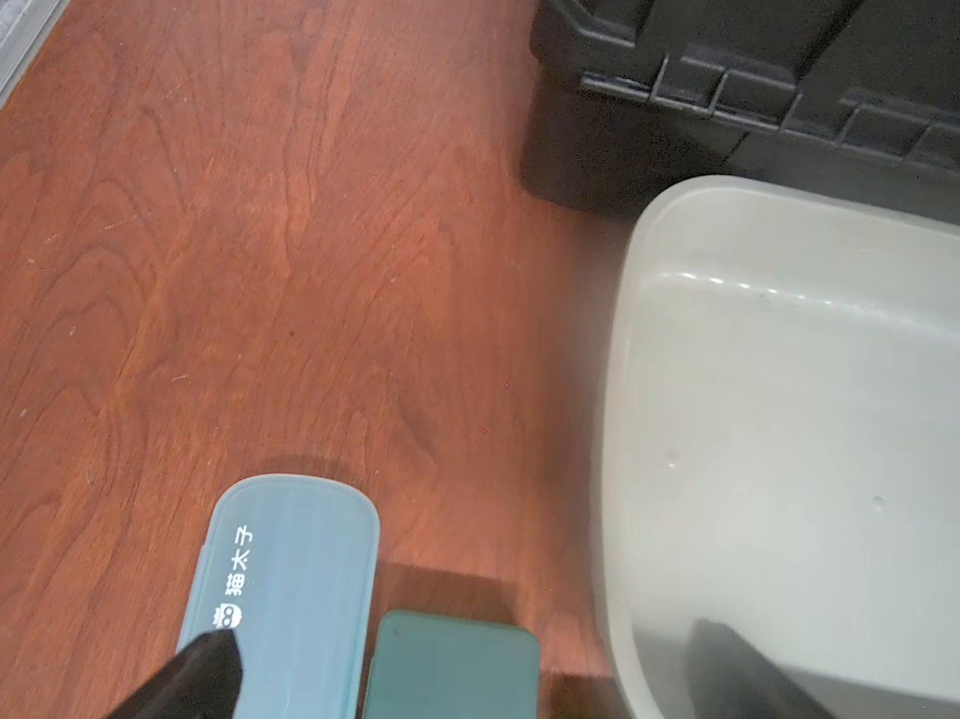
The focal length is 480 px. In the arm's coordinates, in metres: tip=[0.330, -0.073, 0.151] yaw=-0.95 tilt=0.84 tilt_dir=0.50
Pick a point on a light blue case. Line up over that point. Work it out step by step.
Light blue case: pixel (293, 529)
Spot straight below the gripper: (429, 600)
Offset right in the image ≈ -0.061 m
Offset up in the image ≈ 0.028 m
Image right, in the arm's axes = (cos(yaw), sin(yaw)) = (cos(-0.95), sin(-0.95)) = (0.582, -0.813)
Image up, in the arm's axes = (-sin(yaw), cos(yaw)) = (0.813, 0.582)
Move = offset right × image right + offset up × image up = -0.061 × (0.582, -0.813) + 0.028 × (0.813, 0.582) = (-0.013, 0.066) m
Goal = tip + move = (0.330, -0.073) + (-0.013, 0.066) = (0.317, -0.007) m
Distance to move = √((-0.013)² + 0.066²) = 0.067 m
Lined up already (within 0.02 m)? 0.067 ≥ 0.02, so no
